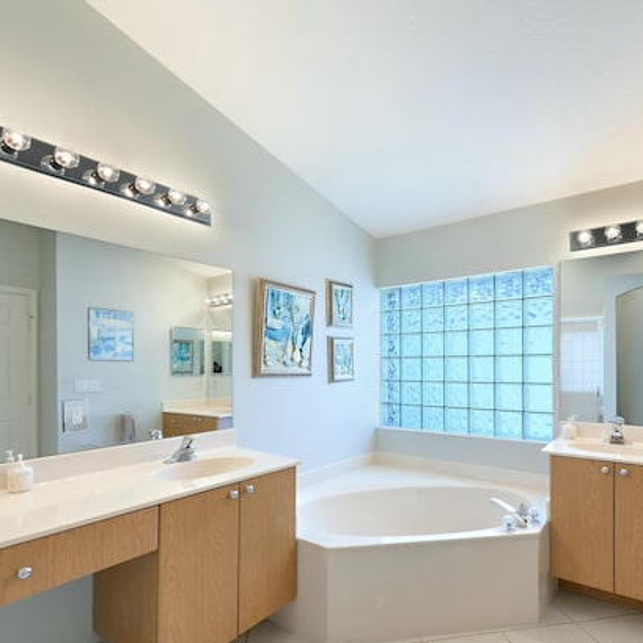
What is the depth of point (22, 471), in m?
1.63
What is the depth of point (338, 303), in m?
3.45
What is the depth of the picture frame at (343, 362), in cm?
346.1
